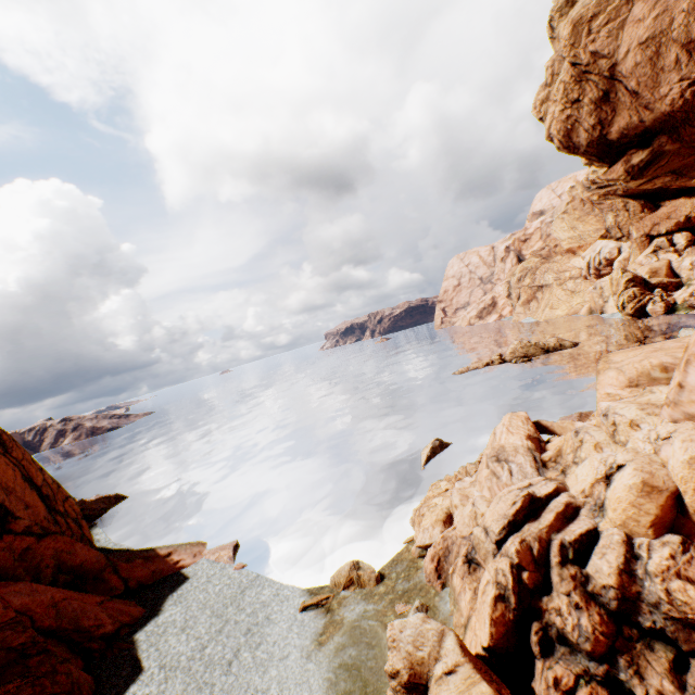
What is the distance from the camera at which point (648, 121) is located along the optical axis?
2831 cm

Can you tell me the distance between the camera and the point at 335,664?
11914 millimetres

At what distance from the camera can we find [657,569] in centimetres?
844

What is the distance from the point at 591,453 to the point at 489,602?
5.68 metres

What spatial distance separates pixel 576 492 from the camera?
11.0 meters

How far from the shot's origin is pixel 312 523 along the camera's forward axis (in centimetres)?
2308

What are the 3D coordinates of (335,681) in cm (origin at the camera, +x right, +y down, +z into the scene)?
(-40, 1083, 1127)

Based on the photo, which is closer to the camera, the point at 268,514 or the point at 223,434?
the point at 268,514

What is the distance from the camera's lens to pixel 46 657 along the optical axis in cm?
1170

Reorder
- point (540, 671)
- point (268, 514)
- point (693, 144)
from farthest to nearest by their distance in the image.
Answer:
point (693, 144) > point (268, 514) > point (540, 671)

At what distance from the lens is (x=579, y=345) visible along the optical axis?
48.6m

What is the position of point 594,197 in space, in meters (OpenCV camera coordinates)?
(50.88, -30.97, 71.56)

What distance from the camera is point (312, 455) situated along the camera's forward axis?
3619 cm

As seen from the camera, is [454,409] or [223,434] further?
[223,434]

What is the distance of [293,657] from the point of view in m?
12.7

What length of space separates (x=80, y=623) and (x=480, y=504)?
55.4 feet

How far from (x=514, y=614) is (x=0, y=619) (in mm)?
17631

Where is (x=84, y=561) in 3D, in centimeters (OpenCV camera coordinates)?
(-1436, 1170, 1895)

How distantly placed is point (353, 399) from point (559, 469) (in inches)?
1799

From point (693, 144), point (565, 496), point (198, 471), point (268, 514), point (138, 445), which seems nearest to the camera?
point (565, 496)

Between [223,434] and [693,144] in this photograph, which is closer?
[693,144]

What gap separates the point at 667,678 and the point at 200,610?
17.2 metres

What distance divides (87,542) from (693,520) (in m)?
35.4
